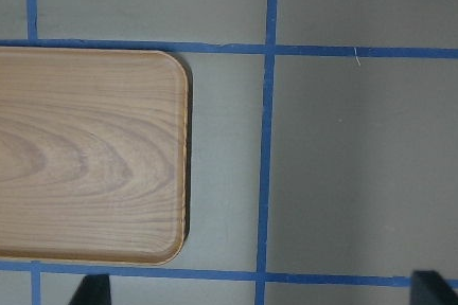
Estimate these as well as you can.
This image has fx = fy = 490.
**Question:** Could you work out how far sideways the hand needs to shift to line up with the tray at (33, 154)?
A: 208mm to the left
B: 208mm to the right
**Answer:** A

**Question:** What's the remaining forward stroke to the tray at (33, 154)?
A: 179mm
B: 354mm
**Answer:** B

